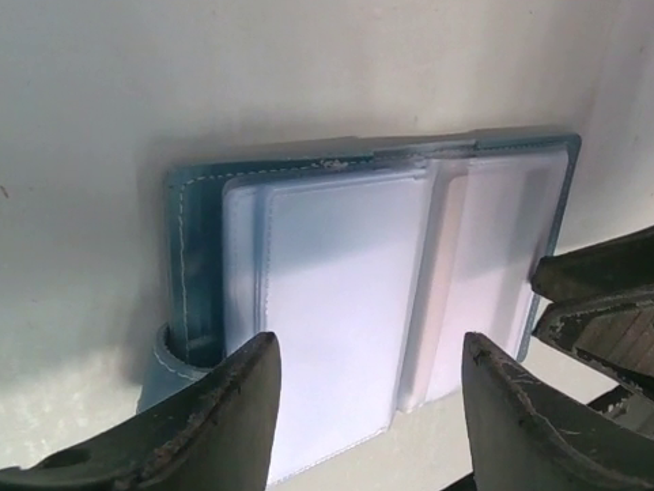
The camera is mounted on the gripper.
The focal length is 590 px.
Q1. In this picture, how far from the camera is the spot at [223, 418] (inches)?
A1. 3.7 inches

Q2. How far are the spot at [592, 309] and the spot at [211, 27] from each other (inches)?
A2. 5.3 inches

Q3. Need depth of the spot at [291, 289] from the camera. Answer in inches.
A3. 6.0 inches

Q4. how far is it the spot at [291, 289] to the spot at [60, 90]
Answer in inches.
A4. 2.7 inches

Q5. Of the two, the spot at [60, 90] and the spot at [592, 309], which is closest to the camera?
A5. the spot at [60, 90]

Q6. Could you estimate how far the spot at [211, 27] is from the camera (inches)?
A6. 5.1 inches

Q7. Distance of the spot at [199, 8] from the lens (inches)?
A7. 5.0 inches

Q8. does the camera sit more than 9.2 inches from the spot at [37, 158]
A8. no

